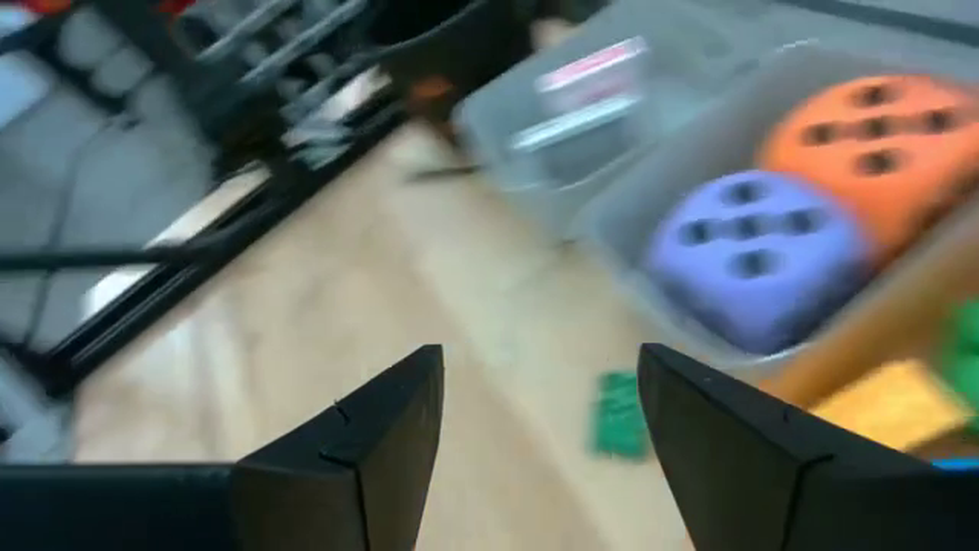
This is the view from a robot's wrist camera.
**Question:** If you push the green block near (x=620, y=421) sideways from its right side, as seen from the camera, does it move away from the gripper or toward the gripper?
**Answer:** toward the gripper

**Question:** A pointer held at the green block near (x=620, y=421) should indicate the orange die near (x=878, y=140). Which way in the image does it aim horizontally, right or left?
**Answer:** right

